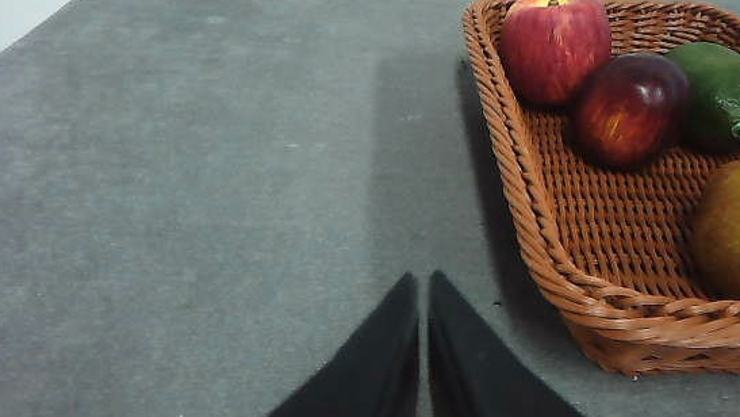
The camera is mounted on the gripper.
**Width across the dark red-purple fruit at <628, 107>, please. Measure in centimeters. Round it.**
7 centimetres

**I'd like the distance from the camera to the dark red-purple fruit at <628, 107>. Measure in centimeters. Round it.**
32 centimetres

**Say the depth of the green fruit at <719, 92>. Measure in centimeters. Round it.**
34 centimetres

